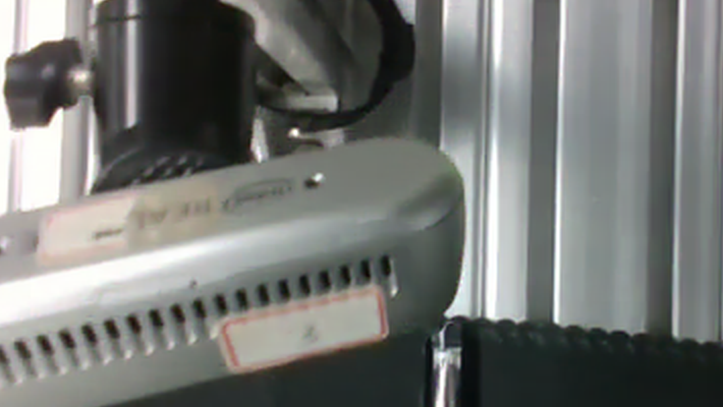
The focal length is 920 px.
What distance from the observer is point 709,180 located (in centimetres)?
29.7

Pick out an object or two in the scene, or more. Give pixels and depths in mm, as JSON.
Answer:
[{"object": "grey slotted housing", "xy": [170, 294], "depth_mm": 129}]

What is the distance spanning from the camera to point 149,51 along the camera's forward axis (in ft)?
0.527

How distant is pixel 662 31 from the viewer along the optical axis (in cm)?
30.2

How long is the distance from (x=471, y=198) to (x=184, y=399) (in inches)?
4.62

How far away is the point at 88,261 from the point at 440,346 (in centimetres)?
18.8

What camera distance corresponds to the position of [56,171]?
0.326m

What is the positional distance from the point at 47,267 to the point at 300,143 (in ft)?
0.578

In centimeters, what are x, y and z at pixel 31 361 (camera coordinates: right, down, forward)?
(-4.5, 2.2, 13.2)

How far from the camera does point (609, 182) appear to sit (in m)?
0.302

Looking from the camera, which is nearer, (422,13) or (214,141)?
(214,141)

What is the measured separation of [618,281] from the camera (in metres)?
0.299

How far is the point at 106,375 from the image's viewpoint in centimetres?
13.6

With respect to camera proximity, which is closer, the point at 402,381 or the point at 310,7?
the point at 310,7

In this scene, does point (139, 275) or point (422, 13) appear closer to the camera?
point (139, 275)

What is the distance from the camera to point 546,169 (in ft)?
1.000

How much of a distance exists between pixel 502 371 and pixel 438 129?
84 millimetres

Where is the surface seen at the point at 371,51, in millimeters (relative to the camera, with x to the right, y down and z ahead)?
(3, -48, 295)
